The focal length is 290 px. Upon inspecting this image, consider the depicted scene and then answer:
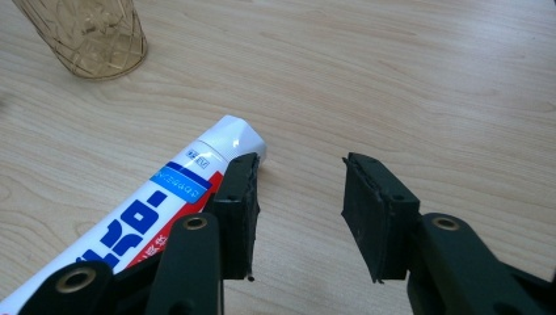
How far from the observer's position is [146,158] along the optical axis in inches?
7.68

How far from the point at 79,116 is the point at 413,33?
12.13 inches

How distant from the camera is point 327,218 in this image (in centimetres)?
17.0

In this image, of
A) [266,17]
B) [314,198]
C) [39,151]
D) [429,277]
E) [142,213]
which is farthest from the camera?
[266,17]

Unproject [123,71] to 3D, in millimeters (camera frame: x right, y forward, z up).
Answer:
(-131, 242, 73)

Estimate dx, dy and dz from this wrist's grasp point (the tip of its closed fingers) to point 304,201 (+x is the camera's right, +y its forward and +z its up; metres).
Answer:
(0.008, 0.064, -0.021)

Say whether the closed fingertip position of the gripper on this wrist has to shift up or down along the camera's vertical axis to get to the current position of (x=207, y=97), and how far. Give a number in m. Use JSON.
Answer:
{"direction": "up", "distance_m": 0.054}

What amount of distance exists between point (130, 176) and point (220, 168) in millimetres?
77

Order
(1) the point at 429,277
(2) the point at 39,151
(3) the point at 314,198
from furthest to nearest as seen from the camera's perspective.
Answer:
(2) the point at 39,151
(3) the point at 314,198
(1) the point at 429,277

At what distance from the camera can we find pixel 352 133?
20.8 centimetres

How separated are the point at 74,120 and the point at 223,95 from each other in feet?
0.37

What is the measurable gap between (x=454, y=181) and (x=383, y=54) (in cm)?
13.6

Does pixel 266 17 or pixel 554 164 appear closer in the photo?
pixel 554 164

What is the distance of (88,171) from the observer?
189 millimetres

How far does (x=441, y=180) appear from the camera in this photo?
185mm

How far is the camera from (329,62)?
255 mm

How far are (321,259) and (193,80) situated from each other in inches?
6.88

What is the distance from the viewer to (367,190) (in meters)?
0.08

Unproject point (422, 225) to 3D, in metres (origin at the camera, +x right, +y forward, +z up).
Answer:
(0.035, 0.068, -0.016)

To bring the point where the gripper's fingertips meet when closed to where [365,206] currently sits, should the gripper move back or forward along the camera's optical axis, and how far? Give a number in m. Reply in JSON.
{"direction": "back", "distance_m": 0.028}

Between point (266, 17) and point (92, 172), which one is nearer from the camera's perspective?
point (92, 172)

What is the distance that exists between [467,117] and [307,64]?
0.441 feet

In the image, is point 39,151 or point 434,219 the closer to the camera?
point 434,219

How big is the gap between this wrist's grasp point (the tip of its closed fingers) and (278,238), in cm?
6.5

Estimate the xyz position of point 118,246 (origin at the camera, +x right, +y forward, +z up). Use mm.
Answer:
(-74, 133, -42)

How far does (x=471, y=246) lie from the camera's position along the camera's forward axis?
0.06m

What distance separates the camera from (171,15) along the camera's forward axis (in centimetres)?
30.0
